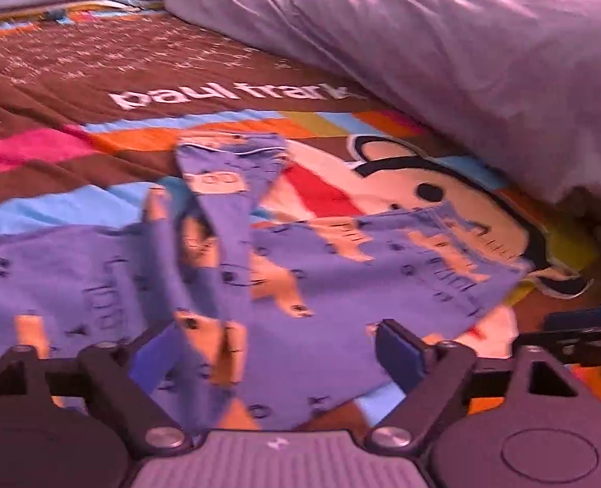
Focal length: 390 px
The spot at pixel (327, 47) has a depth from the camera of 667 millimetres.
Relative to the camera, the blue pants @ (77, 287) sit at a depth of 203 millimetres.
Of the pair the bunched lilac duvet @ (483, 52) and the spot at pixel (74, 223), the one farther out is the bunched lilac duvet @ (483, 52).
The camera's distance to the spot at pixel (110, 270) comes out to 222 millimetres.
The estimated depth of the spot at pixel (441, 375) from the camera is 82 millimetres.
